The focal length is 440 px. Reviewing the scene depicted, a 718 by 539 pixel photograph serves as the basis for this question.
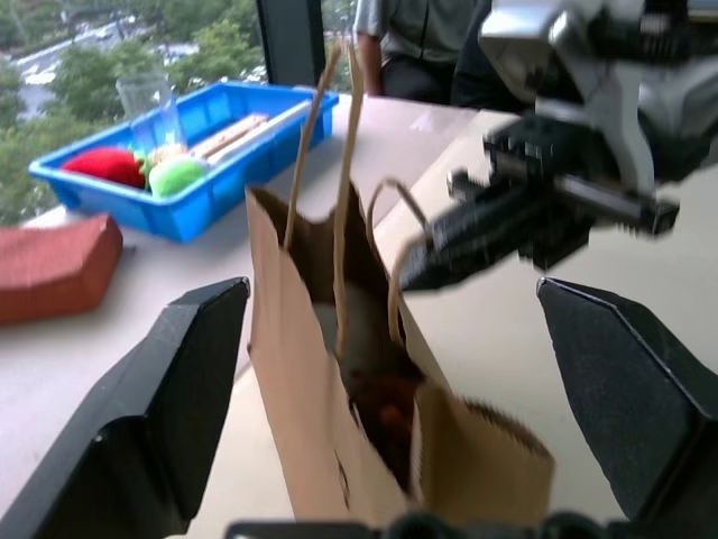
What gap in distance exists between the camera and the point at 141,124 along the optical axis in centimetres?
54.8

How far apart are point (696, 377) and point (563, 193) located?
126 millimetres

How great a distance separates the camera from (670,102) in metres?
0.21

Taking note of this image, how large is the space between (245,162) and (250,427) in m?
0.32

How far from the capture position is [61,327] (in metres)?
0.39

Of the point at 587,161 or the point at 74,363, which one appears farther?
the point at 74,363

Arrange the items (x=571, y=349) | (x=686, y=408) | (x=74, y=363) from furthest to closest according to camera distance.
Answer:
(x=74, y=363) → (x=571, y=349) → (x=686, y=408)

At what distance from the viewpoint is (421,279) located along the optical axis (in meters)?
0.20

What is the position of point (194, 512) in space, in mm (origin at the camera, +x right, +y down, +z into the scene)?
(-27, 41, 75)

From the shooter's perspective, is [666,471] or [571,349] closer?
[666,471]

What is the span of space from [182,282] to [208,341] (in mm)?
373

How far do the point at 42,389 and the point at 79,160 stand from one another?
0.992 ft

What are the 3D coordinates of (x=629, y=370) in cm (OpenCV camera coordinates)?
(4.6, 1.6, 7.4)

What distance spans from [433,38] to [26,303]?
3.838 feet

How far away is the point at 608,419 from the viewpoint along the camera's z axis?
7.9 cm

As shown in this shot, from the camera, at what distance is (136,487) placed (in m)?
0.07

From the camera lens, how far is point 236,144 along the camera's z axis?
562 millimetres

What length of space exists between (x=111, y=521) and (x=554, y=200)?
0.18 metres

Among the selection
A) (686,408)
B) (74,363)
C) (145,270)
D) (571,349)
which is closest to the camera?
(686,408)

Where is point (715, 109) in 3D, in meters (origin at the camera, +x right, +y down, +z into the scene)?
(0.173, -0.079, 0.211)

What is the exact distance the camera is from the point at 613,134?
0.18 metres

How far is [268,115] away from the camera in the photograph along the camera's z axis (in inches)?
28.36

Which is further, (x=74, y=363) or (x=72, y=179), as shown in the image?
(x=72, y=179)
